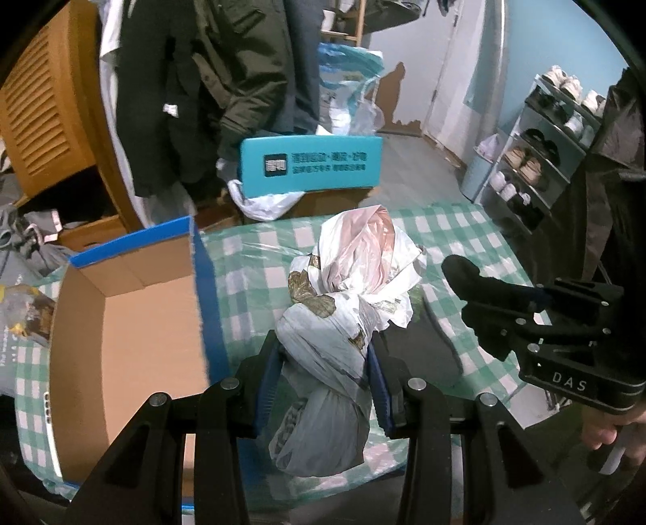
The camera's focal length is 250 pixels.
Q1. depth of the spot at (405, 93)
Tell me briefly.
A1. Maybe 132.7 centimeters.

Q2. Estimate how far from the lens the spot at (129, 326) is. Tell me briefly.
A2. Its depth is about 28.4 centimeters.

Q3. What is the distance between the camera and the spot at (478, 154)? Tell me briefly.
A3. Roughly 103.6 centimeters.

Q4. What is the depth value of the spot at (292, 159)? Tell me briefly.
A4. 50.1 centimeters or so.

